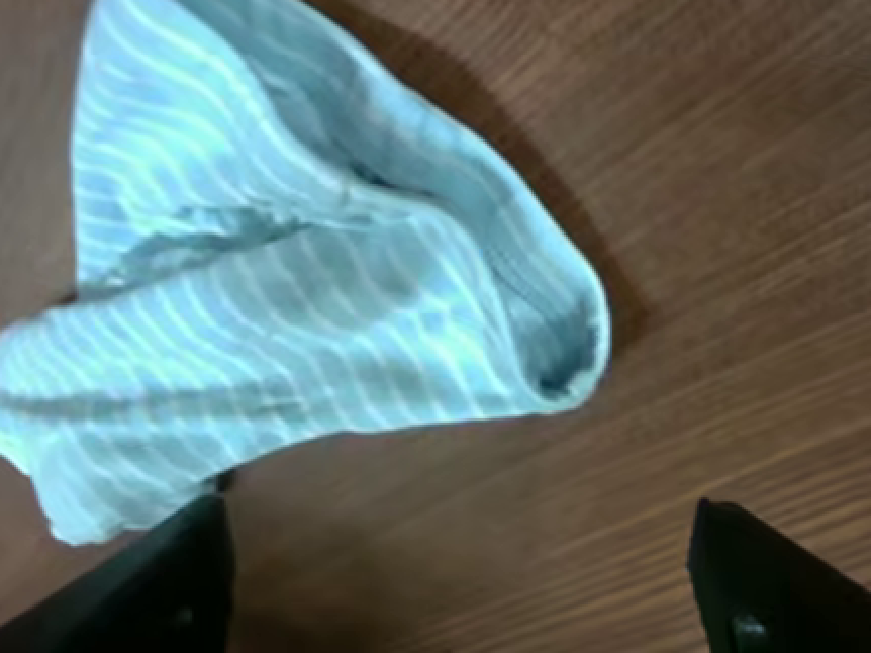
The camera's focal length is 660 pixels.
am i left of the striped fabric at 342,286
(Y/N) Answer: N
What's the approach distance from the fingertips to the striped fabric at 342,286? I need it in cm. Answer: 9.5
